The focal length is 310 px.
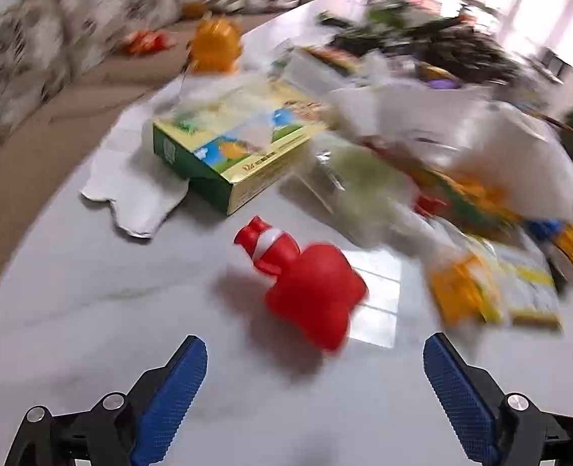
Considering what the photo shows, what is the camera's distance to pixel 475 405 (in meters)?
0.06

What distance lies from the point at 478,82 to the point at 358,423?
57.3cm

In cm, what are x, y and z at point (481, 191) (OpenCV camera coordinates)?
(16.2, -3.9, 22.1)

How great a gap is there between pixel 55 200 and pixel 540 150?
0.39 m

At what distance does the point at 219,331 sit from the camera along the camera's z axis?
156mm

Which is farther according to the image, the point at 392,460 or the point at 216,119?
the point at 216,119

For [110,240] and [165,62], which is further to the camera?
[165,62]

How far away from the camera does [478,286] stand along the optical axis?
174 millimetres

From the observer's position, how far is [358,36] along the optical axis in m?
0.42

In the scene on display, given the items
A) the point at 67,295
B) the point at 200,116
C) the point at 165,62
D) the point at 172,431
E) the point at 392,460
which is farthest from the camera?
the point at 165,62

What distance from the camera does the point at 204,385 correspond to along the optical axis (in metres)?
0.14

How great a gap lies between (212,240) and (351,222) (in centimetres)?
9.5

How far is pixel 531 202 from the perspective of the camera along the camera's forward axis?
21.1 centimetres

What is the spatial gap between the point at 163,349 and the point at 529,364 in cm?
25.5

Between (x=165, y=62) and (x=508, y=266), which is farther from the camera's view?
(x=165, y=62)

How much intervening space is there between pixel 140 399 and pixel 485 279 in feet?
0.70

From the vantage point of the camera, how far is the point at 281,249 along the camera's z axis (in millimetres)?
148

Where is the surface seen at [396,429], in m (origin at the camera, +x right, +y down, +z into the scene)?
(0.058, 0.106, 0.134)

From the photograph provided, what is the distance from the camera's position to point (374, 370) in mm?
154

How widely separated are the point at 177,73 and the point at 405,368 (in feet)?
4.03

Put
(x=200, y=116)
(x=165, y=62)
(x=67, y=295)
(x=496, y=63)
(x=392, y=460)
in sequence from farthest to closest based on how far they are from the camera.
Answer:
(x=165, y=62) > (x=496, y=63) > (x=200, y=116) > (x=67, y=295) > (x=392, y=460)

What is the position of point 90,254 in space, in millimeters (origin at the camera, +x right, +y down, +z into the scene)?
(-127, 11, 169)

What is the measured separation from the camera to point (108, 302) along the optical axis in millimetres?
153
